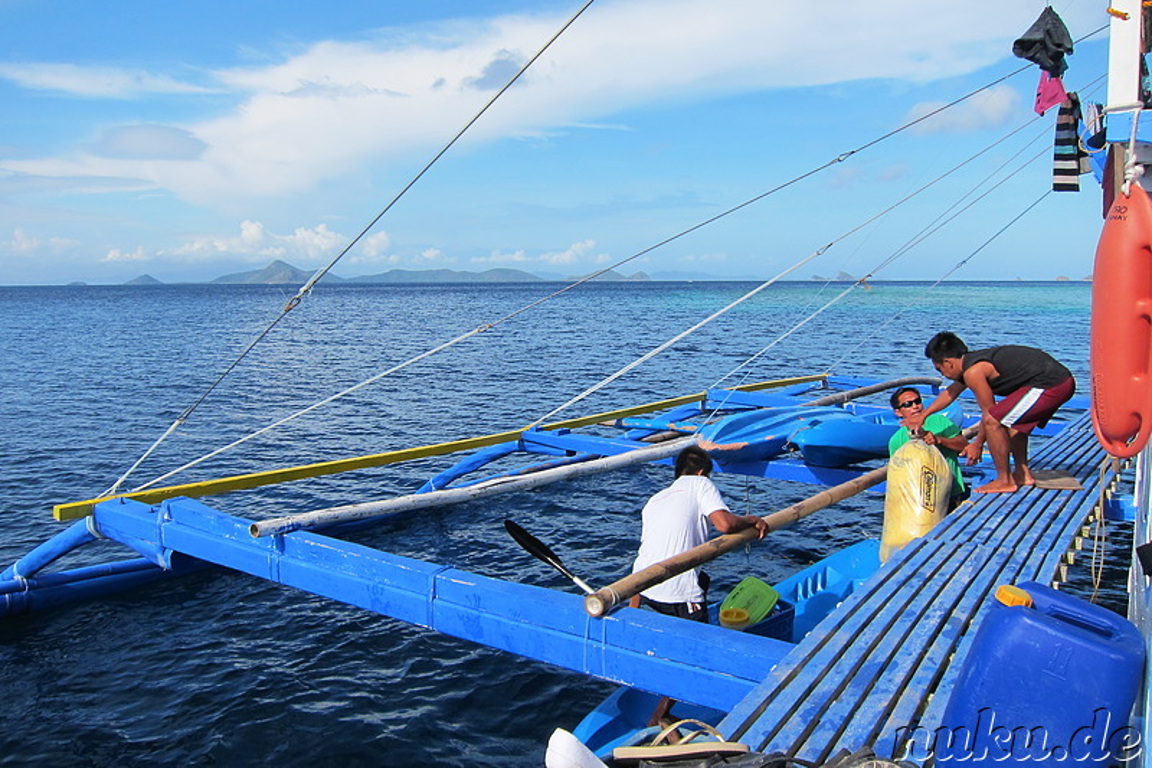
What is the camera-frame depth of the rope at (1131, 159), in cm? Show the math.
Edge pixels: (1139, 107), (1128, 195)
Actual span parallel to the image plane ≈ 31.5 cm
Span in the image = √((1139 − 1128)² + (195 − 107)²) = 89 px
Focal length ≈ 840 px
Depth = focal length × actual span / span in the image = 840 × 31.5 / 89 = 297.3 cm
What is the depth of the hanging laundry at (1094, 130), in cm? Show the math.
Edge pixels: (1094, 102), (1094, 151)
Actual span parallel to the image plane ≈ 35.5 cm
Span in the image = 151 − 102 = 49 px
Depth = focal length × actual span / span in the image = 840 × 35.5 / 49 = 608.6 cm
